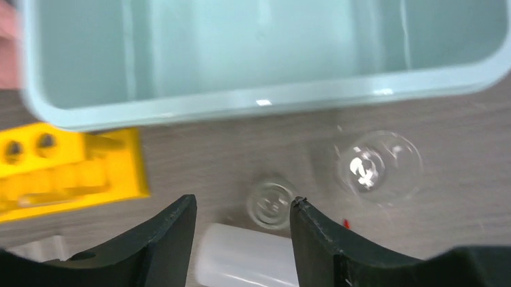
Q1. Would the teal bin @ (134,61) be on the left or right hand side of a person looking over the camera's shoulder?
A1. left

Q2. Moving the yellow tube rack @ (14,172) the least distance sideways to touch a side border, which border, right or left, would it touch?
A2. left

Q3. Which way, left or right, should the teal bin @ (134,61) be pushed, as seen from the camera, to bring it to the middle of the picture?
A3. right

